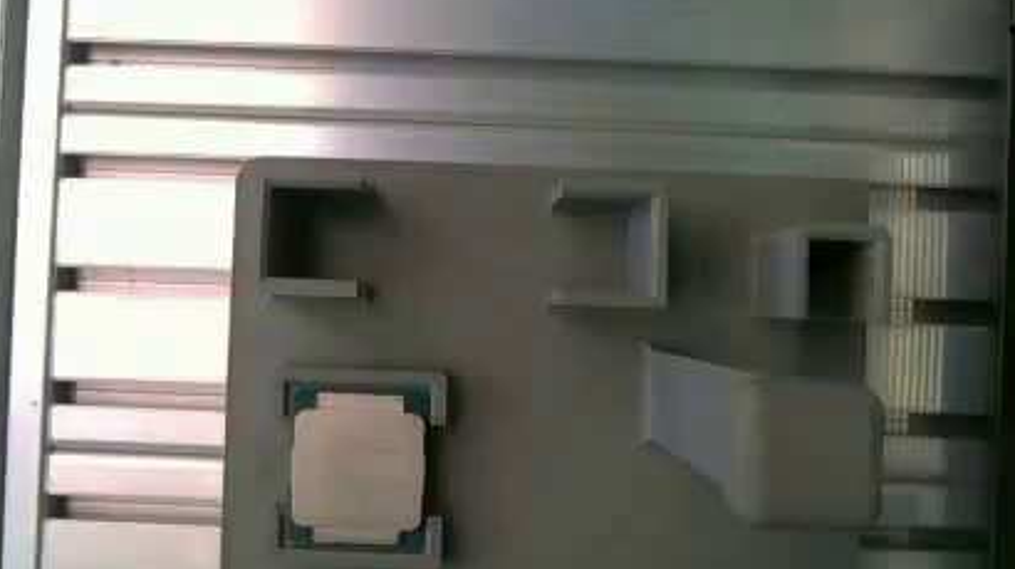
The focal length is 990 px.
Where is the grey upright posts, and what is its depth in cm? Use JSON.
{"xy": [763, 439], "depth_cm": 19.7}
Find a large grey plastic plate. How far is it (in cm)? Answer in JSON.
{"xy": [479, 285], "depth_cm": 33.7}
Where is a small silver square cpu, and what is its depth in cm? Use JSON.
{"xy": [357, 466], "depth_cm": 32.0}
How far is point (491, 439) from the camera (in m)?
0.34
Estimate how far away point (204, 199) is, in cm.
34.5
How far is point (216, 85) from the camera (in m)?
0.35
